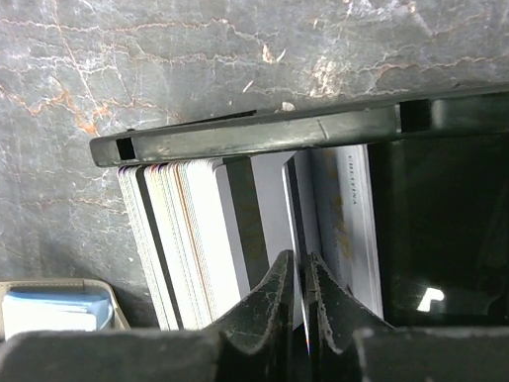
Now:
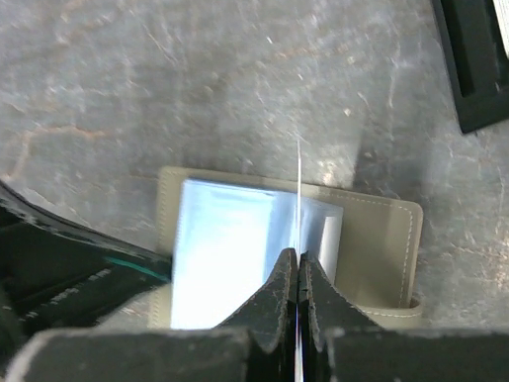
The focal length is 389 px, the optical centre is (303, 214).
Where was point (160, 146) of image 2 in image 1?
[13, 233]
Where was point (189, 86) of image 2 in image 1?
[24, 196]
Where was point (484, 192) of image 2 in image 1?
hidden
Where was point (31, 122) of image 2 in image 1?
out of view
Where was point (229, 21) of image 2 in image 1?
[44, 156]
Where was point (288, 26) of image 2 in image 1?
[85, 178]
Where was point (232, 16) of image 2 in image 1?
[45, 153]
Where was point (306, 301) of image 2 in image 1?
on the gripper
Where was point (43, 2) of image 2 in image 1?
out of view
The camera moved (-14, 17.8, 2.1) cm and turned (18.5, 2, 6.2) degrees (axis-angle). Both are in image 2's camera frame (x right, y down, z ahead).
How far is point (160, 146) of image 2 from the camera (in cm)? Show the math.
In image 1: (13, 233)
Lens distortion: small
With the camera's turn undone = (13, 233) rotated by (-18.5, -2, -6.2) degrees = (-24, 405)
Shift in y = 405 - 146 = 259 px
Pixels from centre = 405 - 214 = 191 px
Depth = (focal length × move down - pixels from centre × move ahead) / shift = (389 × 17.8 - 191 × 2.1) / 259 = (6924.2 - 401.1) / 259 = 6523.1 / 259 = 25.2 cm
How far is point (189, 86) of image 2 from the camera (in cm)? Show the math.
In image 1: (24, 196)
Lens distortion: small
With the camera's turn undone = (24, 196) rotated by (-18.5, -2, -6.2) degrees = (-6, 360)
Shift in y = 360 - 86 = 274 px
Pixels from centre = 360 - 214 = 146 px
Depth = (focal length × move down - pixels from centre × move ahead) / shift = (389 × 17.8 - 146 × 2.1) / 274 = (6924.2 - 306.6) / 274 = 6617.6 / 274 = 24.2 cm
